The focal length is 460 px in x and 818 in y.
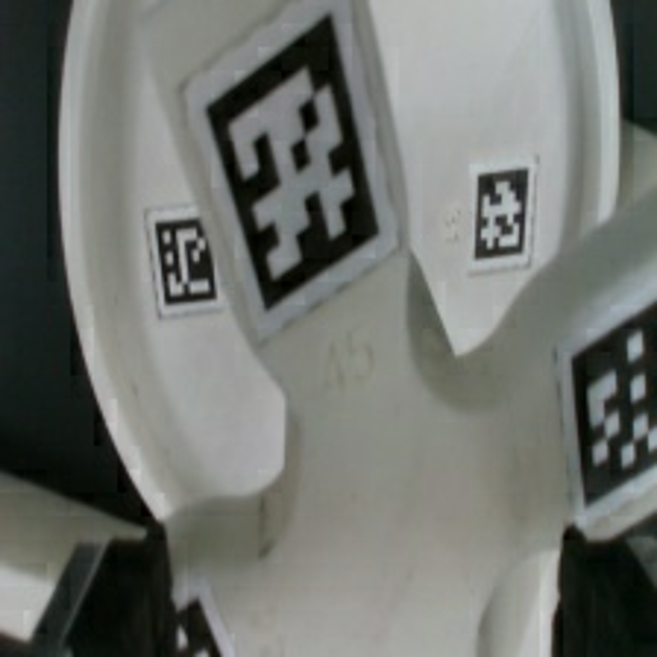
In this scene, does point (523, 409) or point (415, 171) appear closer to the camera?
point (523, 409)

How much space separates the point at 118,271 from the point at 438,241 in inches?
4.91

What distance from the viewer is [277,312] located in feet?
0.234

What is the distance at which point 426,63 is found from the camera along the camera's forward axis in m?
0.169

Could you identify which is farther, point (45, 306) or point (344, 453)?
point (45, 306)

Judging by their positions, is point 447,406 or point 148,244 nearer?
point 447,406

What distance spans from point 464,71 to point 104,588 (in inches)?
5.91

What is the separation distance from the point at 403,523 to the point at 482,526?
0.015 meters

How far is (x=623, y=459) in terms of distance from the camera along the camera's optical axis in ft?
0.275

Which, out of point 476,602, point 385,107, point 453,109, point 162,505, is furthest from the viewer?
point 162,505

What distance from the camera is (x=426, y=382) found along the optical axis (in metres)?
0.078

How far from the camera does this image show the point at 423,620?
89mm

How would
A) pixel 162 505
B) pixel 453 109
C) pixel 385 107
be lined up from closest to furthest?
1. pixel 385 107
2. pixel 453 109
3. pixel 162 505

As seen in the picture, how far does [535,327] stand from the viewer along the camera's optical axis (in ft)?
0.257

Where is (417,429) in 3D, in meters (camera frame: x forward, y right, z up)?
(0.079, 0.015, -0.010)

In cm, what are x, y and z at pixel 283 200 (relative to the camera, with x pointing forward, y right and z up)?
(6.7, -0.7, 1.0)

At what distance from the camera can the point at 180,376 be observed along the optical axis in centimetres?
19.2

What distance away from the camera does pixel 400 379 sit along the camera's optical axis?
76mm

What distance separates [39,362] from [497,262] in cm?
19.0

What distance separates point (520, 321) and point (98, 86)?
0.144 m

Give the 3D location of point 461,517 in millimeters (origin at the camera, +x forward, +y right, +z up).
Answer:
(84, 23, -20)

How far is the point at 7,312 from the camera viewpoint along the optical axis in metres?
0.187

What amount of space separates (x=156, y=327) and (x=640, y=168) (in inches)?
7.36
